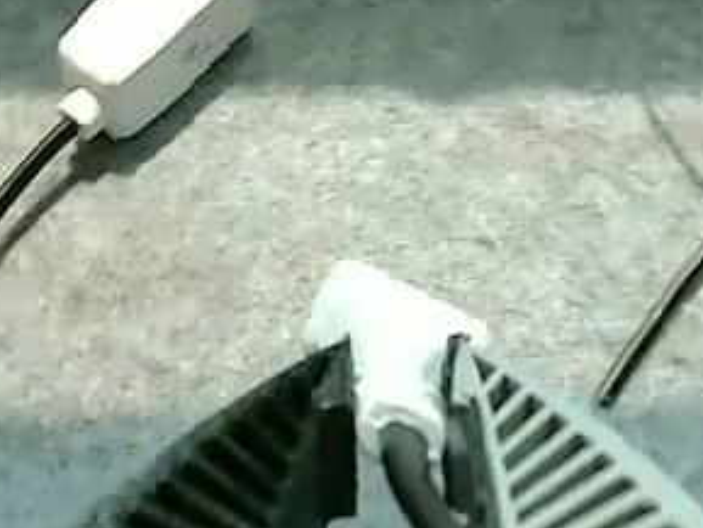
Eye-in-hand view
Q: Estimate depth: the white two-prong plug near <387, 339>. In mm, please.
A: Its depth is about 143 mm.
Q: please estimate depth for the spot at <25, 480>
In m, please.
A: The camera is 0.236 m from the spot at <25, 480>.
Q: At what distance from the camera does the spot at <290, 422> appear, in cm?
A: 11.9 cm, roughly.
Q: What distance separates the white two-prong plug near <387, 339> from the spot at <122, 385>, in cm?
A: Around 11.5 cm, point to point.
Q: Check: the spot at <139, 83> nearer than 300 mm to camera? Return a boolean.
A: True
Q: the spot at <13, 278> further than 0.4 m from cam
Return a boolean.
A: False
